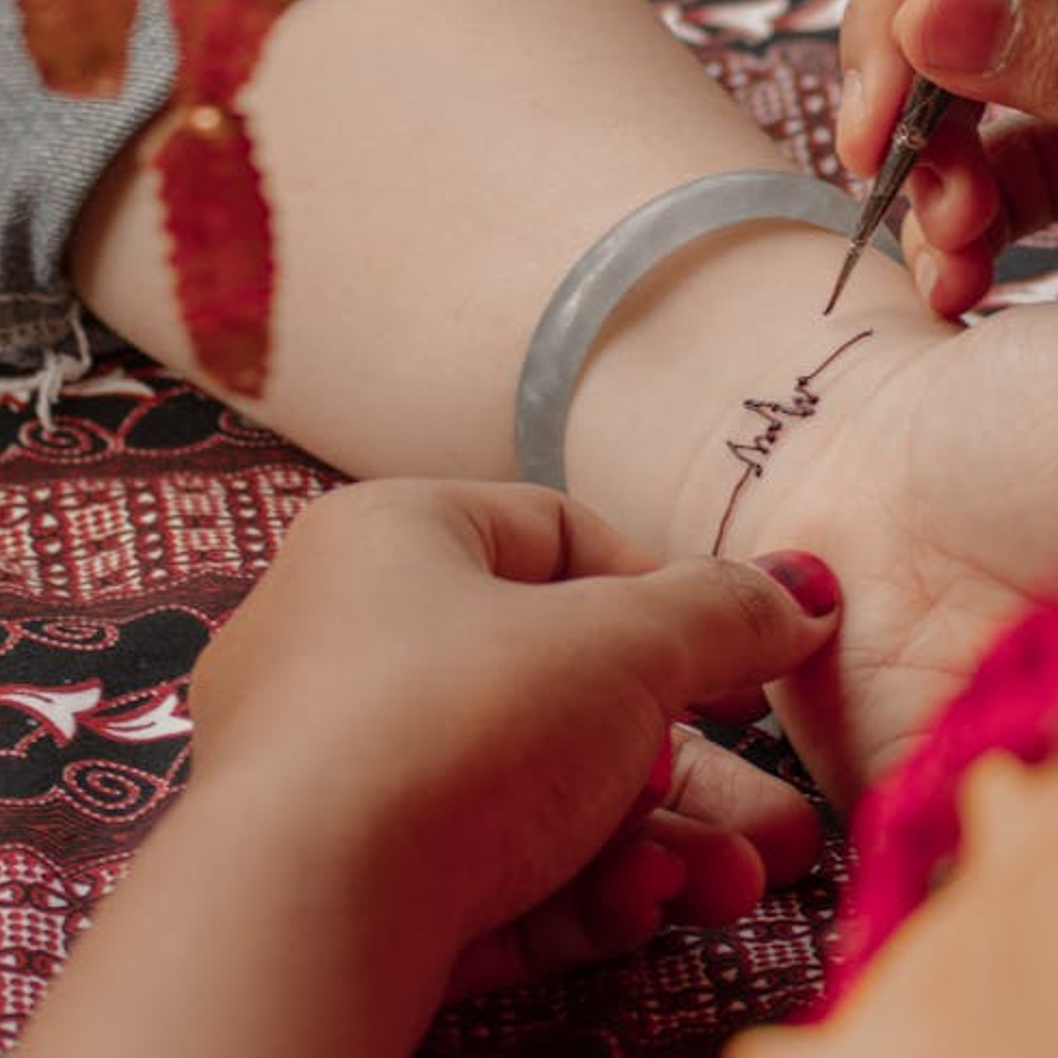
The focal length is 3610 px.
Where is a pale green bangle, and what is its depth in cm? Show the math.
Pixel: (628, 271)
Edges: (518, 399), (814, 174)
Apparent size = √((814 - 518)² + (399 - 174)²) = 372 px
Real size ≈ 6.0 cm
Distance from the camera = focal length × real size / apparent size = 3610 × 6.0 / 372 = 58.2 cm
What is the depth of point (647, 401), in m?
0.580
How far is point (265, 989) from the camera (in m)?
0.430
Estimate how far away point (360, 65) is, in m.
0.597
